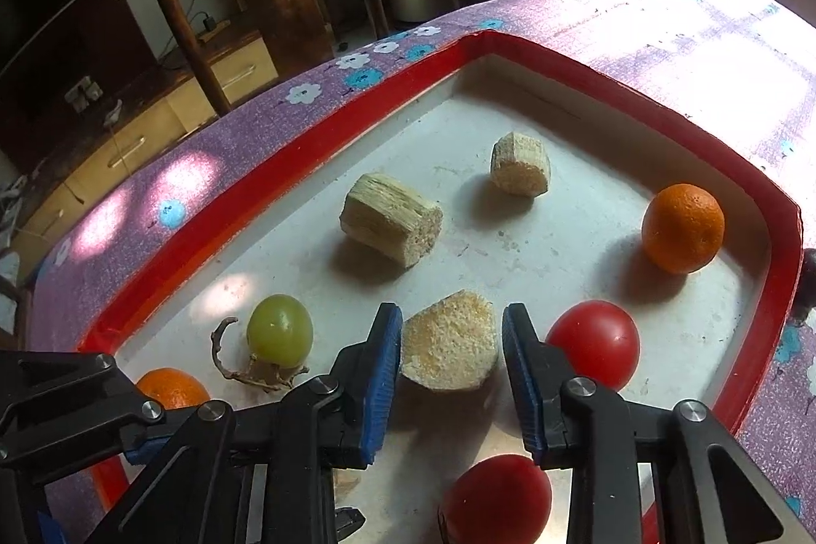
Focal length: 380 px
<question>Can the hand, opened 5 cm, get around the wedge-shaped chunk?</question>
<answer>yes</answer>
<question>Distance of the green grape from the lens?</question>
<answer>The estimated depth of the green grape from the camera is 12 cm.</answer>
<question>Give me the range from the camera to the orange.</question>
<answer>The orange sits 12 cm from the camera.</answer>
